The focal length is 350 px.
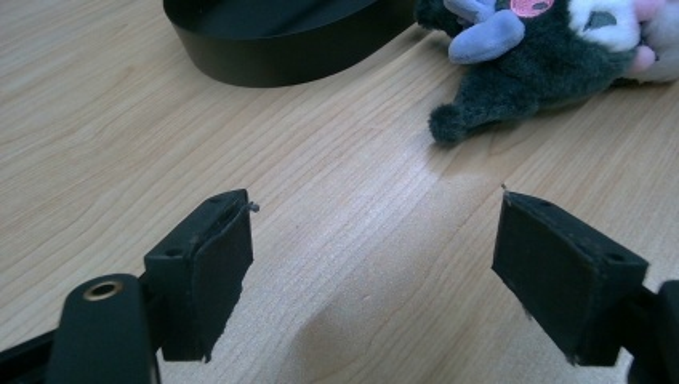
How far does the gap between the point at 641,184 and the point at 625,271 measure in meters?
0.105

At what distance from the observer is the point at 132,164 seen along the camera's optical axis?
18.1 cm

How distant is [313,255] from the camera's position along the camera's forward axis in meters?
0.138

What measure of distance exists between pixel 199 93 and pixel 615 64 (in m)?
0.205

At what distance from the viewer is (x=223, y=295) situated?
82mm

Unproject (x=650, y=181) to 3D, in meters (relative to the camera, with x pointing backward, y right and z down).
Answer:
(-0.137, 0.123, -0.004)

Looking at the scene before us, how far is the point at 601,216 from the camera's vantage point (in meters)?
0.131

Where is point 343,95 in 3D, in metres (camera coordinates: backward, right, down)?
(-0.189, 0.002, -0.053)

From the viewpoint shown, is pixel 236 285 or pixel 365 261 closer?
pixel 236 285

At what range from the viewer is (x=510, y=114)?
0.144 meters

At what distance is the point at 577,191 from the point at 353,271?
0.095 m

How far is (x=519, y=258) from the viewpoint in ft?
0.271

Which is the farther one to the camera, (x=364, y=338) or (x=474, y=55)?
(x=474, y=55)

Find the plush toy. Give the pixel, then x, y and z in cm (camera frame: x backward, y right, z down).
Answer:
[543,55], at (-13.6, 8.0, -5.4)

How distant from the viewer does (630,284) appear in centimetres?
6.1

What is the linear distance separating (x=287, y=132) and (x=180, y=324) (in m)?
0.124

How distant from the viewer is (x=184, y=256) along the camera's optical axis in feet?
0.219

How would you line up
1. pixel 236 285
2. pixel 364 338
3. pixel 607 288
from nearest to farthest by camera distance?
pixel 607 288, pixel 236 285, pixel 364 338
